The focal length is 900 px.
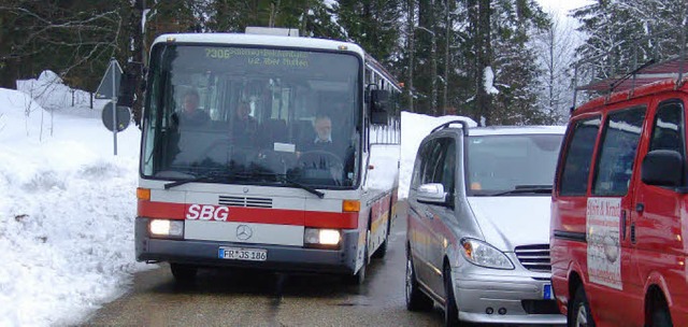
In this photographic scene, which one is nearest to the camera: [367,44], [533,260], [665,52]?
[533,260]

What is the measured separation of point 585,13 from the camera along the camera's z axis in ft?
197

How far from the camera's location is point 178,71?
1070cm

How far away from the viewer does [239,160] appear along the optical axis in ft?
34.2

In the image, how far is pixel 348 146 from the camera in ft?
34.8

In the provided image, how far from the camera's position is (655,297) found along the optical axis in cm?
477

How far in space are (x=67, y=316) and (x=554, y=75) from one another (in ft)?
218

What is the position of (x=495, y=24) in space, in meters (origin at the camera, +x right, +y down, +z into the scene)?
(9.21, -8.49, 54.81)

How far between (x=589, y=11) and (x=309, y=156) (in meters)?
52.9

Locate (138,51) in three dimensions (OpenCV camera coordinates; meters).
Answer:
(-6.07, -3.31, 26.50)

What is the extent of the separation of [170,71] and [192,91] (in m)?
0.37

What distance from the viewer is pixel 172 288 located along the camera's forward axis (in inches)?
437

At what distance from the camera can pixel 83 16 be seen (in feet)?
98.3

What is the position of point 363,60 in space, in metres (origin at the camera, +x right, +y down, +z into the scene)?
(0.24, -1.23, 10.80)

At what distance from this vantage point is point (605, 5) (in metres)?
57.1

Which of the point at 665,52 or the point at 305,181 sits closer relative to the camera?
the point at 305,181

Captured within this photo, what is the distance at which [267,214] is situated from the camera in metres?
10.3

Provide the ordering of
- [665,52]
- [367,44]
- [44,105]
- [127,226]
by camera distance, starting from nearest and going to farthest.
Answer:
1. [127,226]
2. [665,52]
3. [44,105]
4. [367,44]

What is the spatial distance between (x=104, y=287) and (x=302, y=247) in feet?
7.67

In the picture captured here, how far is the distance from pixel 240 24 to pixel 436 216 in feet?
60.8

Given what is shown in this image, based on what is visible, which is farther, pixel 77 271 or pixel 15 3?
pixel 15 3

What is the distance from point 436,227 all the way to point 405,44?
50.6 meters

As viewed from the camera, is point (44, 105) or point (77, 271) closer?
point (77, 271)
